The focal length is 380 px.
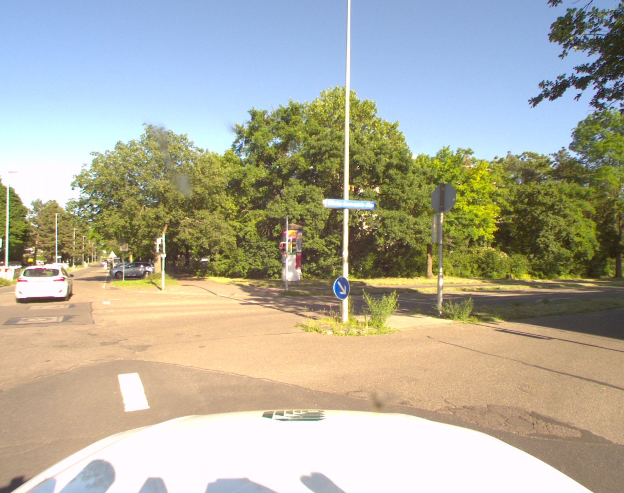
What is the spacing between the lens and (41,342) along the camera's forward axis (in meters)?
6.85

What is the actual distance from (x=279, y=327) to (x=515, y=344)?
513cm

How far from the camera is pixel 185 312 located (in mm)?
11477

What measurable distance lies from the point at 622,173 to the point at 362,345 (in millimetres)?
58785

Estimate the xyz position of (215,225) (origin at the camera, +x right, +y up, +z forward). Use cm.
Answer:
(-694, 141, 2673)

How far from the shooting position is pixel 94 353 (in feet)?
19.9

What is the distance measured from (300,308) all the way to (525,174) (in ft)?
210

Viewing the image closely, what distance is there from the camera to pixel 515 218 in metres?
50.1

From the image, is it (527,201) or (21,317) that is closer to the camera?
(21,317)

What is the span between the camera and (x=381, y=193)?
120 ft

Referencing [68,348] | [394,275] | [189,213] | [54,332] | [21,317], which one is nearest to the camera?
[68,348]

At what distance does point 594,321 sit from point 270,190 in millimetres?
39368

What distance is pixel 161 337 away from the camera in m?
7.57

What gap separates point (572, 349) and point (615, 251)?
57996 mm

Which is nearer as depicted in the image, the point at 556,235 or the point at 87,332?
the point at 87,332

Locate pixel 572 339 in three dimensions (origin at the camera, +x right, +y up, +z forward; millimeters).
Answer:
(5902, -2117, 8947)

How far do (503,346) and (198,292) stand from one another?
16619 mm

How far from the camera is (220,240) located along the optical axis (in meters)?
26.8

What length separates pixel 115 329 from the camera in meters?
8.49

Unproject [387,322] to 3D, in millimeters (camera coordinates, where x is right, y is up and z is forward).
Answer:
(2014, -2036, 10335)

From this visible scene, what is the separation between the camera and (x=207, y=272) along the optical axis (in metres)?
36.1

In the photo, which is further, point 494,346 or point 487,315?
point 487,315

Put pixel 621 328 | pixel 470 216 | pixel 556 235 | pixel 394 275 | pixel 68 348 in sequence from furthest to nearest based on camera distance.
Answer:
pixel 556 235 > pixel 394 275 > pixel 470 216 > pixel 621 328 > pixel 68 348
